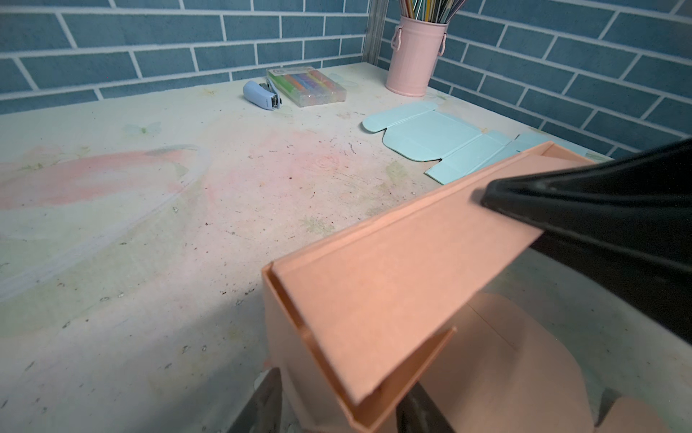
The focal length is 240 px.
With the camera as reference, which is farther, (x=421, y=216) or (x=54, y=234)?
(x=54, y=234)

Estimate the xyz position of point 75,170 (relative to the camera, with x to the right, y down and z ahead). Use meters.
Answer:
(-0.274, -0.066, 0.255)

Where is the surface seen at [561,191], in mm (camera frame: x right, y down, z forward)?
(74, -14, 79)

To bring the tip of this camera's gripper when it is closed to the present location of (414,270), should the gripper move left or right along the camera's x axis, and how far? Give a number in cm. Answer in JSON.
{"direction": "right", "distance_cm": 2.3}

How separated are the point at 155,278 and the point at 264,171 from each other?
0.506 feet

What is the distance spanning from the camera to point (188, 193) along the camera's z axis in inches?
9.78

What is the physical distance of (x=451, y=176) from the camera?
326mm

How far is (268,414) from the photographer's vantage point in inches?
2.87

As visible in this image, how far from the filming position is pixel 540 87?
0.511m

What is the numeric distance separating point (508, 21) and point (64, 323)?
0.788 m

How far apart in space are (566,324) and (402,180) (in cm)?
20.1

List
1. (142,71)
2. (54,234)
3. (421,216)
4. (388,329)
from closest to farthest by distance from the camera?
1. (388,329)
2. (421,216)
3. (54,234)
4. (142,71)

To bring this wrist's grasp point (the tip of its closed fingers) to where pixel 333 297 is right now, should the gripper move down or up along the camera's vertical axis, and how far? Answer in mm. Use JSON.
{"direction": "up", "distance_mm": 36}

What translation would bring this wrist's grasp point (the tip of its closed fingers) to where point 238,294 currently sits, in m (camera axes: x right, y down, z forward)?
(-0.073, -0.010, 0.087)

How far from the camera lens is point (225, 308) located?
173mm

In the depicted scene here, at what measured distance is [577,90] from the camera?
47.8cm

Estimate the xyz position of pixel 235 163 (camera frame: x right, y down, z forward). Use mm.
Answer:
(-122, -82, 292)

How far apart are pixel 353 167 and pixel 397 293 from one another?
10.66 inches

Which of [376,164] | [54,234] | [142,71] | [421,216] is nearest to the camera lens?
[421,216]

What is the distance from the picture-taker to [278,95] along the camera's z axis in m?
0.395

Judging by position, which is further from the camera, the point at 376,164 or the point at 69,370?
the point at 376,164

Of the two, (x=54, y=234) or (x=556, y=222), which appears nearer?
(x=556, y=222)

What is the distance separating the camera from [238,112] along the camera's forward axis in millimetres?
382

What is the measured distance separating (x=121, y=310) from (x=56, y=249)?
8.6 cm

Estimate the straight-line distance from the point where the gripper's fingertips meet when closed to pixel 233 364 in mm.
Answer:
87

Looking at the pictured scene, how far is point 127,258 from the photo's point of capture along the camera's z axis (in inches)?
7.57

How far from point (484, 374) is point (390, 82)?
556 millimetres
